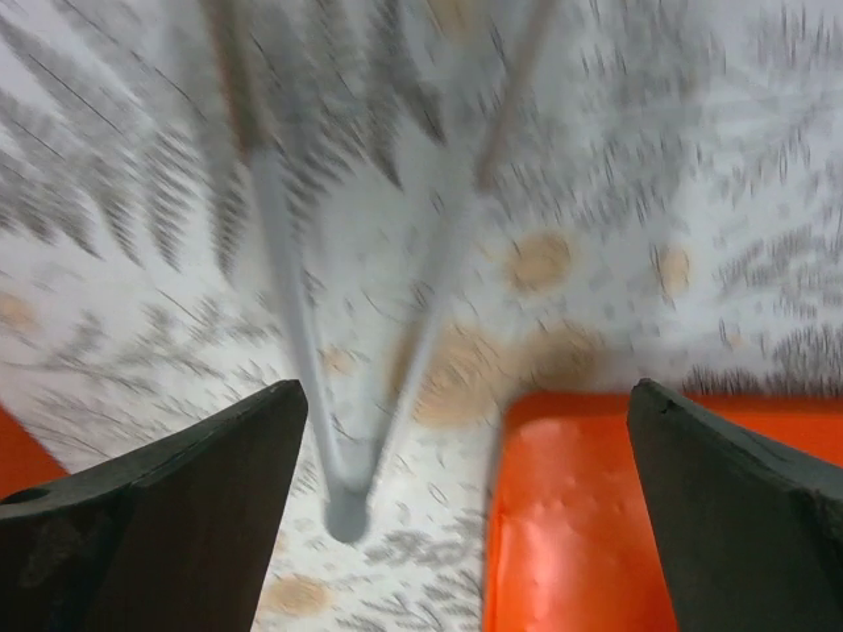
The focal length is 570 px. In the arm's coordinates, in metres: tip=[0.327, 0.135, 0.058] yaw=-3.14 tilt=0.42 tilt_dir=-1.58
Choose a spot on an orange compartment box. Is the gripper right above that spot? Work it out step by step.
Orange compartment box: pixel (574, 573)
Going straight down, the gripper lands at: (464, 308)
Offset right in the image ~ 0.049 m
Offset up in the image ~ -0.129 m
Image right, in the arm's axes = (cos(yaw), sin(yaw)) = (cos(-3.14), sin(-3.14)) = (-1.000, -0.002)
Image up, in the arm's axes = (-sin(yaw), cos(yaw)) = (0.002, -1.000)
Move = offset right * image right + offset up * image up = 0.049 * (-1.000, -0.002) + (-0.129) * (0.002, -1.000) = (-0.049, 0.129) m
Target = tip + move = (0.327, 0.135) + (-0.049, 0.129) = (0.278, 0.264) m
Length of the move = sqrt((-0.049)**2 + 0.129**2) = 0.138 m
Lined up (within 0.02 m)? 0.138 >= 0.02, so no
